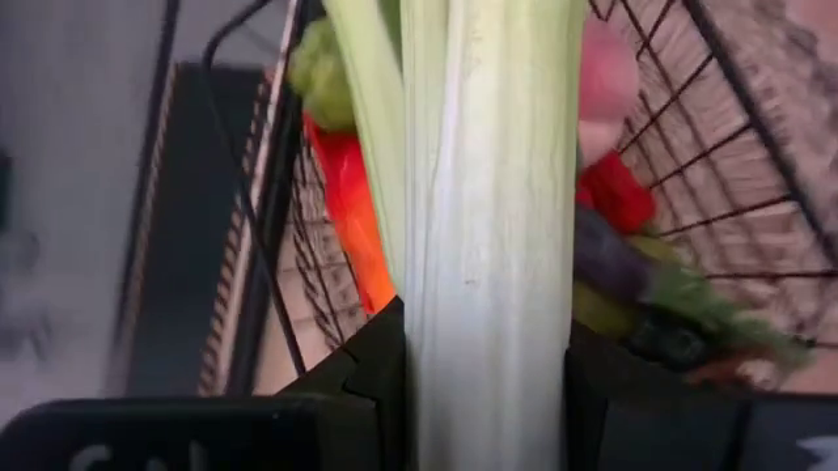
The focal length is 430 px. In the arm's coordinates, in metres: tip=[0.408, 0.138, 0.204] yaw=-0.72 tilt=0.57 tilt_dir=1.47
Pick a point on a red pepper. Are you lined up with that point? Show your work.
Red pepper: pixel (612, 194)
Where the gripper would land: (462, 313)
Error right in the image ≈ 0.047 m
Error up in the image ≈ 0.059 m
Image right, in the arm's axes = (cos(yaw), sin(yaw)) = (cos(-0.72), sin(-0.72)) = (0.752, -0.659)
Image up, in the arm's axes = (-sin(yaw), cos(yaw)) = (0.659, 0.752)
Move = error right · image right + error up · image up = 0.047 · (0.752, -0.659) + 0.059 · (0.659, 0.752) = (0.074, 0.013) m
Target = tip + move = (0.408, 0.138) + (0.074, 0.013) = (0.482, 0.151) m
Distance to move = √(0.074² + 0.013²) = 0.075 m
Lined up (within 0.02 m)? 0.075 ≥ 0.02, so no
